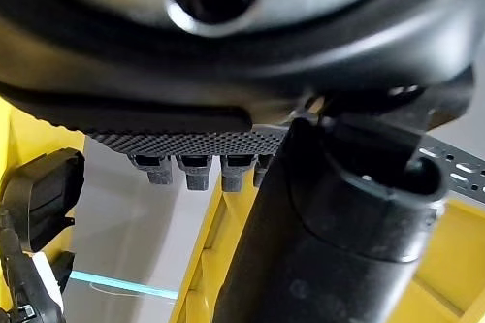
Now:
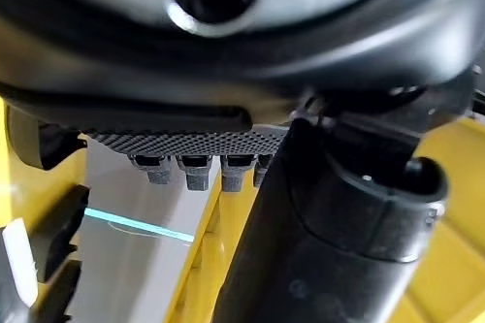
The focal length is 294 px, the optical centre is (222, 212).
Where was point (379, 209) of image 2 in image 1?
on the gripper
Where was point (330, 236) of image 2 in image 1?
on the gripper
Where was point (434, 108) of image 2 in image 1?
on the gripper
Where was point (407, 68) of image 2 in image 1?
on the gripper
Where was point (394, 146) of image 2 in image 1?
on the gripper
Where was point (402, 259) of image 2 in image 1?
on the gripper
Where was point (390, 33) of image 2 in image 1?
on the gripper
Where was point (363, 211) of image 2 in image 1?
on the gripper
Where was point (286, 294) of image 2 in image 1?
on the gripper
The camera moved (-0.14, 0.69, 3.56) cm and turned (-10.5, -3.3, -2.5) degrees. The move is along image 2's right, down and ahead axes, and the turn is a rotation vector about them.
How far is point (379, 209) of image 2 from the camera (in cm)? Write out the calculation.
In image 1: it moves with the camera, so can't triangulate
Depth by eye ≈ 6.1 cm
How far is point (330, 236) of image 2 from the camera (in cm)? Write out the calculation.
In image 1: it moves with the camera, so can't triangulate
Depth by eye ≈ 6.7 cm
